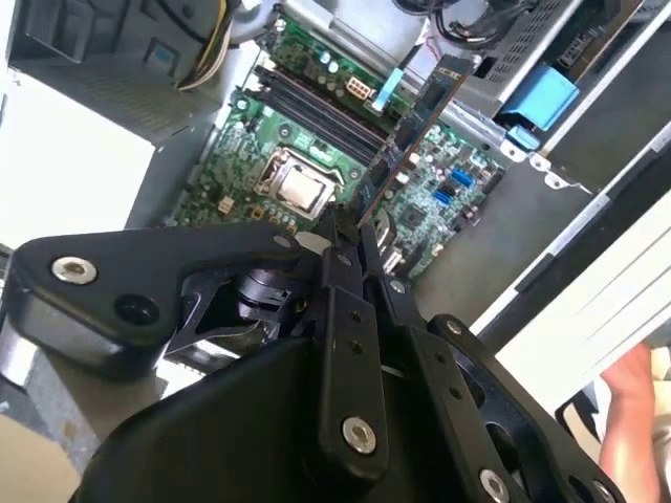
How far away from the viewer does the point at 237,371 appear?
7.3 centimetres

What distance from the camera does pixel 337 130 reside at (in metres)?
0.37

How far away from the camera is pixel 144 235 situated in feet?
0.28

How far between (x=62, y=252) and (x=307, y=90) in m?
0.30

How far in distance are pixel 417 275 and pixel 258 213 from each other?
0.584ft

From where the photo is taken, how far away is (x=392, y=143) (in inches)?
6.13

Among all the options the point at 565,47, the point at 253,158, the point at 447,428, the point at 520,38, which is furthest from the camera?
the point at 253,158

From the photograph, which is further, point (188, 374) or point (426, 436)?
point (188, 374)

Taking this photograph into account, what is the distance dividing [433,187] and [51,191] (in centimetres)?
30.5

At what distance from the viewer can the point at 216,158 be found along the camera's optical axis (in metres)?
0.39

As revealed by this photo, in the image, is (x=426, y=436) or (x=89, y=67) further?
(x=89, y=67)

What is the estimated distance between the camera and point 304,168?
1.269ft

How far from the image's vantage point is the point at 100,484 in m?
0.05

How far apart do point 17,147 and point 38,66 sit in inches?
1.89

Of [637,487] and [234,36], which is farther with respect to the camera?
[637,487]

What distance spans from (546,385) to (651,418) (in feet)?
0.86

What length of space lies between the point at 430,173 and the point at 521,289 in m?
0.16

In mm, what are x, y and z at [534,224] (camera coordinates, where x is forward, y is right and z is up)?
(314, 152, 20)

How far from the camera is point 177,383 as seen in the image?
294 mm

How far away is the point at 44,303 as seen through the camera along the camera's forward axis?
61 mm

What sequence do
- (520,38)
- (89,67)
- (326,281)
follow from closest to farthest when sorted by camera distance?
(326,281) → (520,38) → (89,67)

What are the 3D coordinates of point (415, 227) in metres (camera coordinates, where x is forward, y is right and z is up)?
(0.416, 0.081, 0.023)

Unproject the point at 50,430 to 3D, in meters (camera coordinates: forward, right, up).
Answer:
(0.065, -0.045, -0.028)
